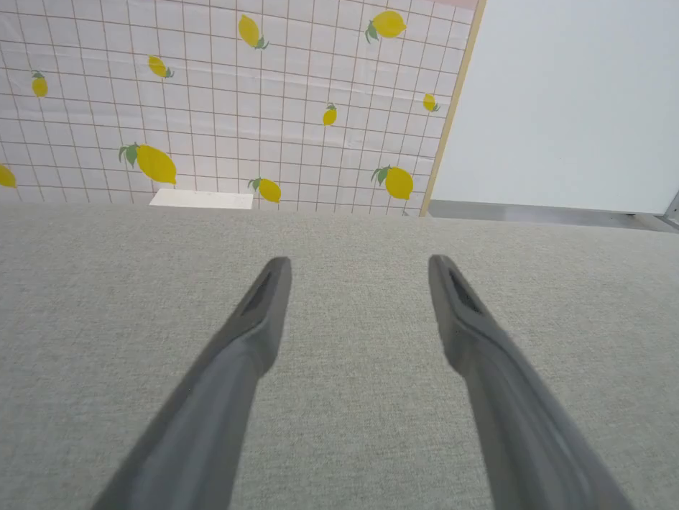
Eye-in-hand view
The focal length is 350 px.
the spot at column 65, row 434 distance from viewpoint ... 6.6 inches
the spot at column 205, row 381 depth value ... 2.7 inches
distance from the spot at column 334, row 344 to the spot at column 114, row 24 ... 30.4 inches
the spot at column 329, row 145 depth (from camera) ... 33.0 inches
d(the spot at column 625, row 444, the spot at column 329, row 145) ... 30.2 inches
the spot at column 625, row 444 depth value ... 7.7 inches
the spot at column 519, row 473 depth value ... 2.3 inches
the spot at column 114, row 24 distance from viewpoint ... 25.3 inches
